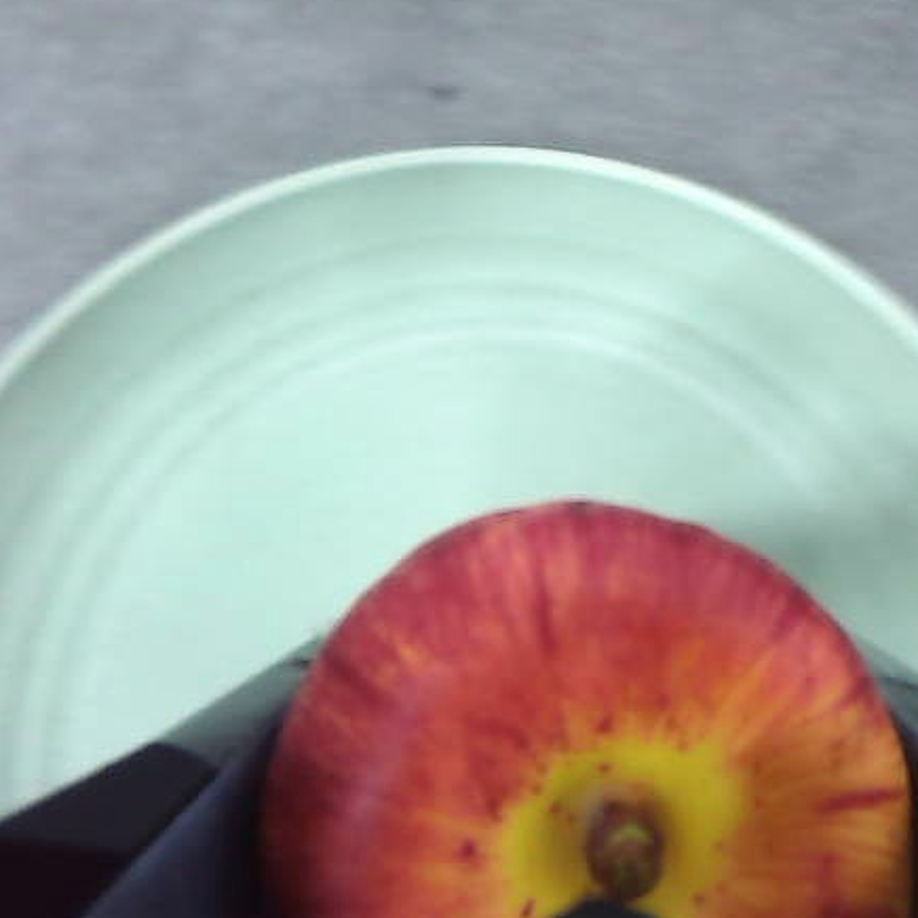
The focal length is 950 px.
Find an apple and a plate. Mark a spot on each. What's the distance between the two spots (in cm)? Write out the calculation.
Apple: pixel (585, 701), depth: about 9.6 cm
Plate: pixel (380, 349), depth: about 19.1 cm
Gap across the image: about 6.3 cm
Depth gap = 19.1 - 9.6 = 9.5 cm
Total distance = sqrt(gap across the image^2 + depth gap^2) = sqrt(6.3^2 + 9.5^2) = 11.4 cm
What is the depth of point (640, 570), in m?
0.101
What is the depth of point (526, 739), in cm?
9.4
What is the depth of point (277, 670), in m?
0.128
